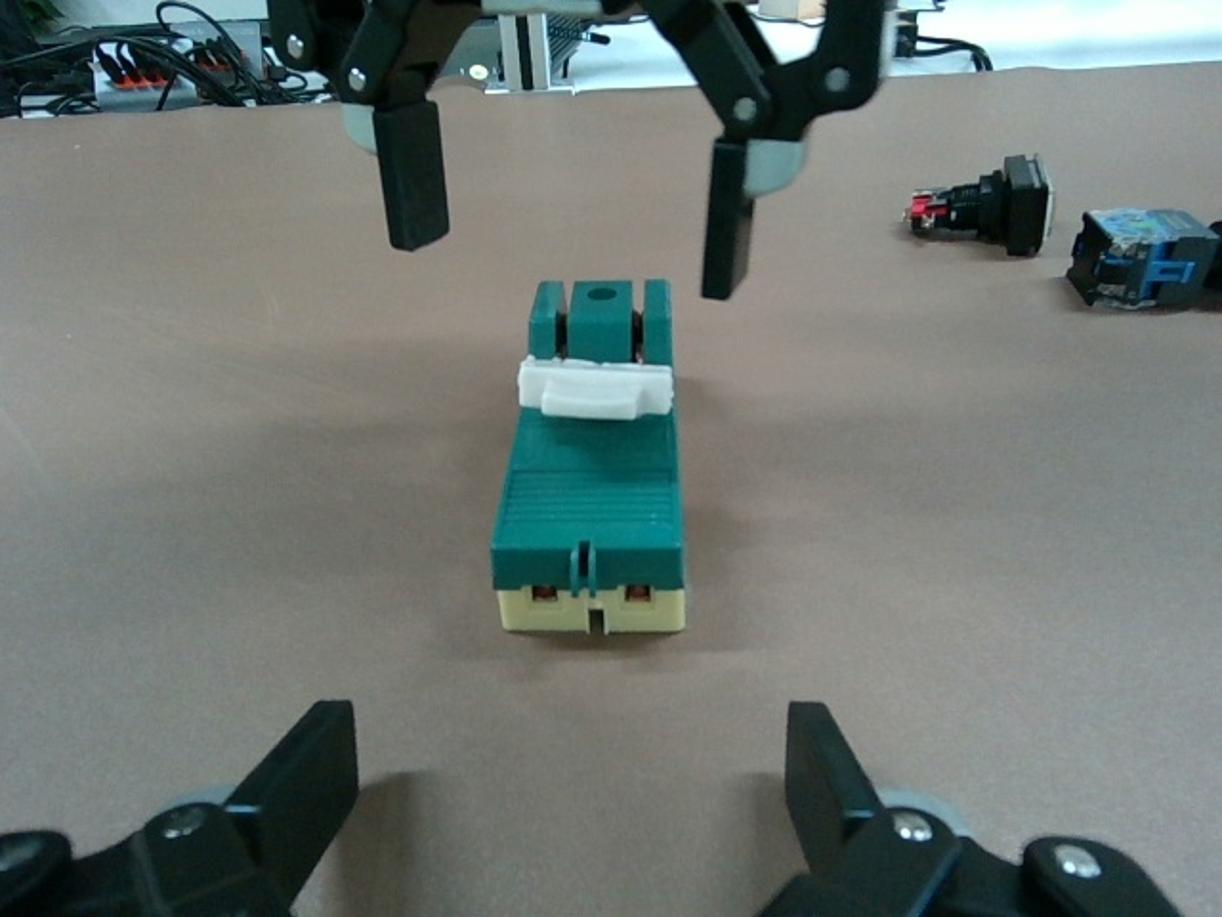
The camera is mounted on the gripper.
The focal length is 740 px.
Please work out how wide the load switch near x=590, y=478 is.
approximately 4.2cm

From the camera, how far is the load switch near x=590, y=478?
approximately 17.8cm

